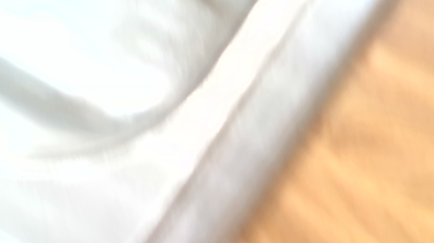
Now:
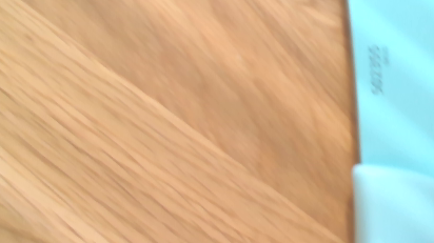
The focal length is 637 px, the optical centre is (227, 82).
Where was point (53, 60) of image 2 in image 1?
out of view
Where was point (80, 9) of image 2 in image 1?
out of view
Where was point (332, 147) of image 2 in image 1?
out of view
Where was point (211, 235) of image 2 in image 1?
out of view
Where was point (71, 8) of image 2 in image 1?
out of view
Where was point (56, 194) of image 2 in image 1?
out of view
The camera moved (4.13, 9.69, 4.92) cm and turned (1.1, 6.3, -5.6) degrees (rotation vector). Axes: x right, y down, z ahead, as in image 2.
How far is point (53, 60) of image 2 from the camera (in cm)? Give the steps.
In image 1: out of view, so can't triangulate
Depth ≈ 18.8 cm
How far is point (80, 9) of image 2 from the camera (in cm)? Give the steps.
In image 1: out of view, so can't triangulate
Depth ≈ 19.0 cm
